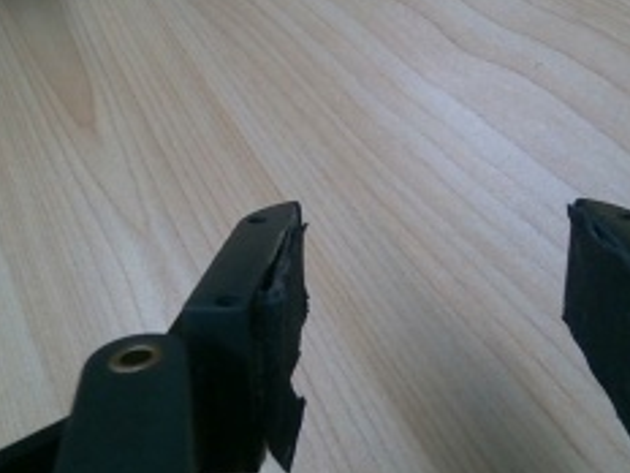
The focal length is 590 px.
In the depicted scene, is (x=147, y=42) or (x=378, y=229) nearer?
(x=378, y=229)

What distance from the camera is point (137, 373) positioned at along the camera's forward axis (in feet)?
0.214

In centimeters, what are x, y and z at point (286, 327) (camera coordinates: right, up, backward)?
(-0.4, -1.2, -8.2)

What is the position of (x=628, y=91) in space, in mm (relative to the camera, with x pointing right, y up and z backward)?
(86, 40, -151)

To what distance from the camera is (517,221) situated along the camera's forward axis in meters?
0.143

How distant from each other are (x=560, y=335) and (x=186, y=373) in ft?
0.307

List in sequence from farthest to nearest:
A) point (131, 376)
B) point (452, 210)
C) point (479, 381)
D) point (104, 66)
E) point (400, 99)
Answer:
point (104, 66)
point (400, 99)
point (452, 210)
point (479, 381)
point (131, 376)

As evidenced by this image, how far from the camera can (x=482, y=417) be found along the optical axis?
125 mm

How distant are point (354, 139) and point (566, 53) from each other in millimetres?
67

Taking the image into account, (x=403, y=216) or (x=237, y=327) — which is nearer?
(x=237, y=327)

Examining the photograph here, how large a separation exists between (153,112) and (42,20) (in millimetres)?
81

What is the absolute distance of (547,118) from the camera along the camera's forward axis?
6.08 inches

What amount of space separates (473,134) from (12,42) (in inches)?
7.18

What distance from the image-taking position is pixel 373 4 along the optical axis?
19.3 cm

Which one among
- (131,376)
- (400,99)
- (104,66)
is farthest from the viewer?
(104,66)

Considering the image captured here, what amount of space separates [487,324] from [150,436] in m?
0.095

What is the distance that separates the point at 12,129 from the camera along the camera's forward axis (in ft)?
0.694

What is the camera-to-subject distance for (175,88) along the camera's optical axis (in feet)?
0.653

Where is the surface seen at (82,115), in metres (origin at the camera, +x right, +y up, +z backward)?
(-0.076, 0.041, -0.205)

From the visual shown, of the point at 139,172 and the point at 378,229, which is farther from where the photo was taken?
the point at 139,172

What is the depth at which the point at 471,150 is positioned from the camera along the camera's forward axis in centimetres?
15.6

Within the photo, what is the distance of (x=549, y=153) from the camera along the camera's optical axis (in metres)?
0.149

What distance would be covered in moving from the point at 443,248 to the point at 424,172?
23 millimetres
